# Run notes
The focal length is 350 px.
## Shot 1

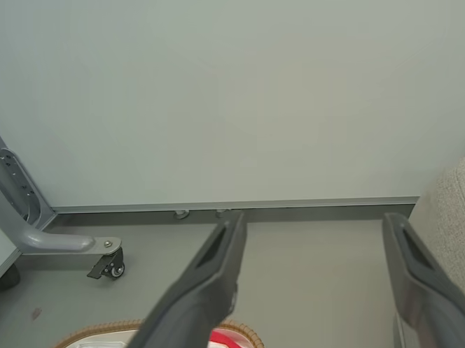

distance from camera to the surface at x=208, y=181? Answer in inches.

About 29.3 in from the camera.

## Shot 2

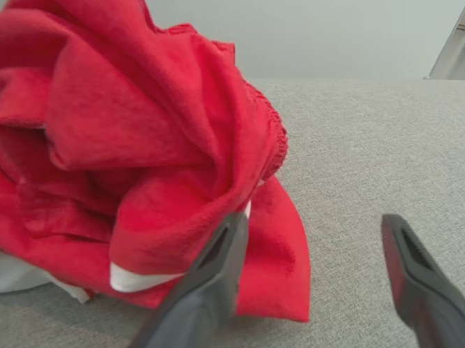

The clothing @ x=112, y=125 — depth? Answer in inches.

Roughly 5.4 in from the viewpoint.

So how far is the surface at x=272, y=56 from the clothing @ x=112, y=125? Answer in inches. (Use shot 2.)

Roughly 27.5 in in a straight line.

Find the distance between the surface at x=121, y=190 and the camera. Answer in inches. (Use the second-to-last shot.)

Estimated at 31.8 in.

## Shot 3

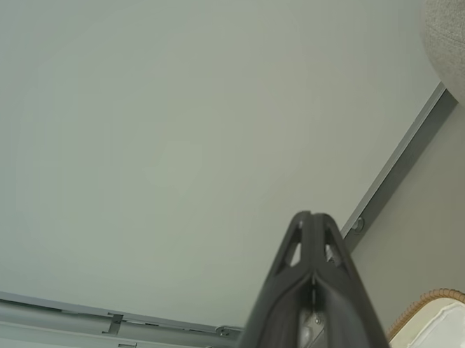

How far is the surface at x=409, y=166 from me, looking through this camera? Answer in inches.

28.2 in, roughly.

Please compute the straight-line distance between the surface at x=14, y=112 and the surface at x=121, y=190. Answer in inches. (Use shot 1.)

Straight line: 9.6 in.

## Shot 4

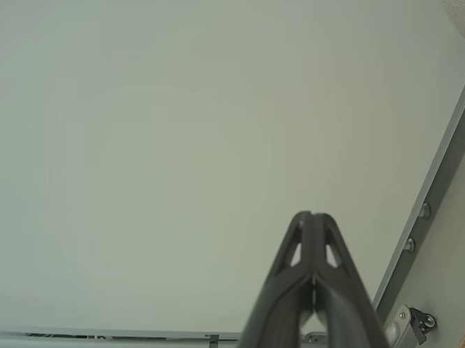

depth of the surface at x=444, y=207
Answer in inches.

About 27.4 in.

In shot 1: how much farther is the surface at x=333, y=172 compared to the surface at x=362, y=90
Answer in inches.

By about 4.1 in.

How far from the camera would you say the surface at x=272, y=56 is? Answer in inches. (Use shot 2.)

Looks like 30.6 in.

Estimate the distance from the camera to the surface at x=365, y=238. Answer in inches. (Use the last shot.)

29.0 in.

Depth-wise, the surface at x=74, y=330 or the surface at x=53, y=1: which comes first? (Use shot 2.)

The nearer one is the surface at x=53, y=1.

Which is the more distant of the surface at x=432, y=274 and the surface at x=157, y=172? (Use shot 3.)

That would be the surface at x=157, y=172.

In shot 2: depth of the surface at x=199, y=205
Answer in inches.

The depth is 5.4 in.

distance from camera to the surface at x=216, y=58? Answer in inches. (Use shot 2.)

Roughly 5.4 in.

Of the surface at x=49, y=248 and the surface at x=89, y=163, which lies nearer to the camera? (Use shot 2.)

It's the surface at x=89, y=163.

